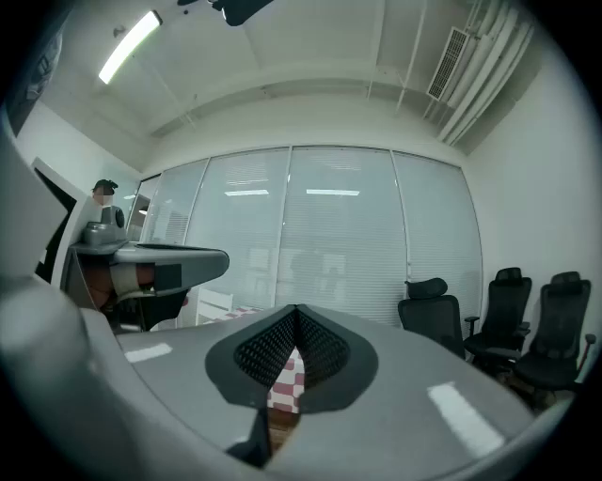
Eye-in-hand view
measured depth of pixel [211, 297]: 97.8 centimetres
measured depth of pixel [275, 257]: 111.0 centimetres
measured depth of pixel [392, 223]: 104.9 centimetres
measured depth of pixel [330, 116]: 139.8 centimetres
measured depth of pixel [353, 152]: 124.9 centimetres
measured depth of pixel [421, 221]: 101.2 centimetres
pixel [278, 278] camera range: 107.3 centimetres
pixel [392, 223] ↔ pixel [353, 152] distance: 79.2 centimetres
